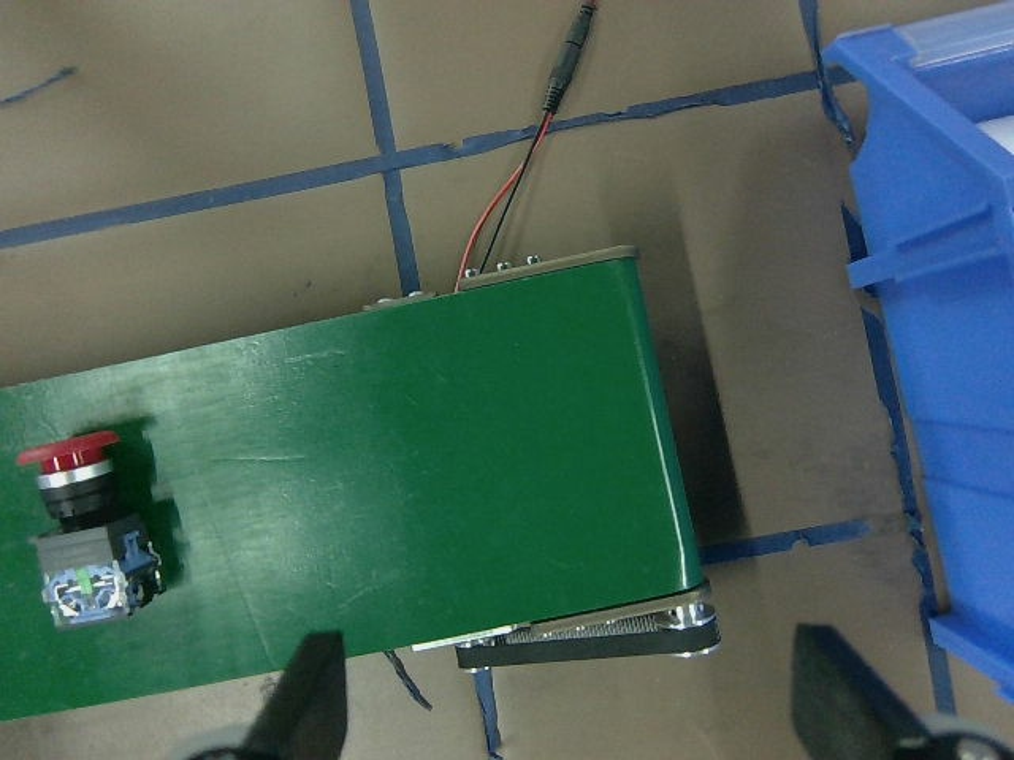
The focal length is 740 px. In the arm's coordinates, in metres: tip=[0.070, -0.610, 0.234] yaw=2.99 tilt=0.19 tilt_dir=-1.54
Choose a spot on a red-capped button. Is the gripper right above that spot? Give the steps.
Red-capped button: at (75, 452)
Spot straight below the gripper: (552, 538)
Offset right in the picture ≈ -0.204 m
Offset up in the picture ≈ 0.044 m
Picture right, in the arm's axes = (cos(yaw), sin(yaw)) = (cos(2.99), sin(2.99)) = (-0.989, 0.151)
Picture up, in the arm's axes = (-sin(yaw), cos(yaw)) = (-0.151, -0.989)
Move = offset right × picture right + offset up × picture up = -0.204 × (-0.989, 0.151) + 0.044 × (-0.151, -0.989) = (0.195, -0.074) m
Goal = tip + move = (0.070, -0.610) + (0.195, -0.074) = (0.265, -0.684) m
Length of the move = √(0.195² + (-0.074)²) = 0.209 m
Lined up (within 0.02 m)? 0.209 ≥ 0.02, so no
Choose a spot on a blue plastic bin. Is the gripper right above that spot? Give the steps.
Blue plastic bin: at (930, 178)
Spot straight below the gripper: (552, 538)
Offset right in the picture ≈ 0.158 m
Offset up in the picture ≈ 0.146 m
Picture right, in the arm's axes = (cos(yaw), sin(yaw)) = (cos(2.99), sin(2.99)) = (-0.989, 0.151)
Picture up, in the arm's axes = (-sin(yaw), cos(yaw)) = (-0.151, -0.989)
Move = offset right × picture right + offset up × picture up = 0.158 × (-0.989, 0.151) + 0.146 × (-0.151, -0.989) = (-0.178, -0.121) m
Goal = tip + move = (0.070, -0.610) + (-0.178, -0.121) = (-0.108, -0.731) m
Length of the move = √((-0.178)² + (-0.121)²) = 0.215 m
Lined up (within 0.02 m)? 0.215 ≥ 0.02, so no
